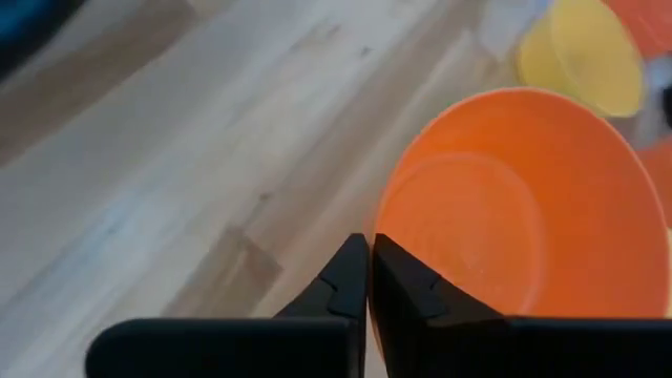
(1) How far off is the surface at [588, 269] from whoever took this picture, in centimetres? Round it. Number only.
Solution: 15
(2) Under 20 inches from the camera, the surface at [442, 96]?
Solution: yes
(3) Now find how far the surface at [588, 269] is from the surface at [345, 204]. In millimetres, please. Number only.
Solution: 129
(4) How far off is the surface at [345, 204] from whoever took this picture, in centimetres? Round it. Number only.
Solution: 22
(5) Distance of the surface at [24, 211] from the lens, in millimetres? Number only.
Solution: 153
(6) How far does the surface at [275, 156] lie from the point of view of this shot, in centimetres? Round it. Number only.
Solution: 21
